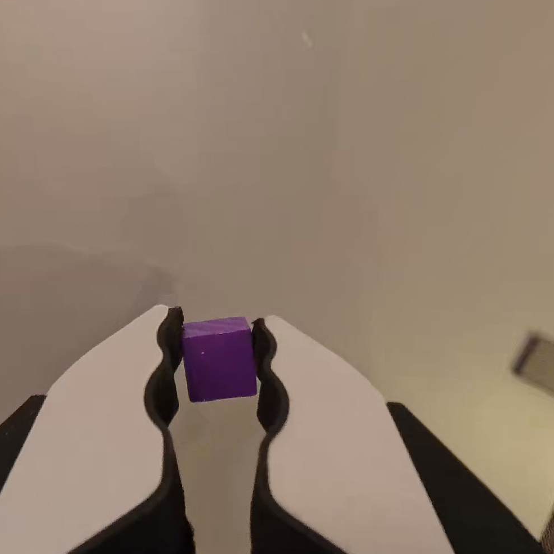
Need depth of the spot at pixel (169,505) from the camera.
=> 2.5 inches
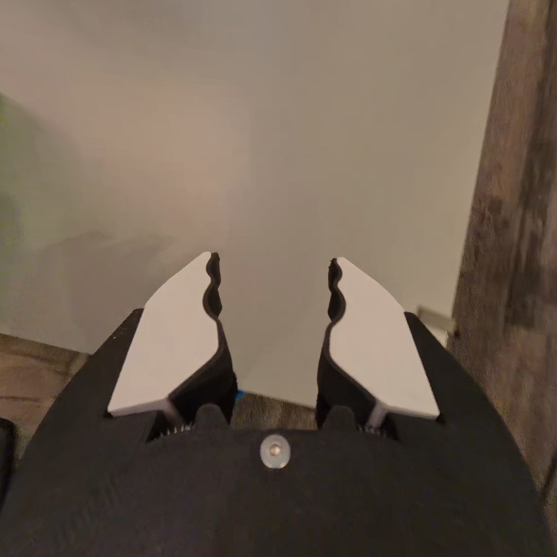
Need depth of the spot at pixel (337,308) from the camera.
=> 3.8 inches
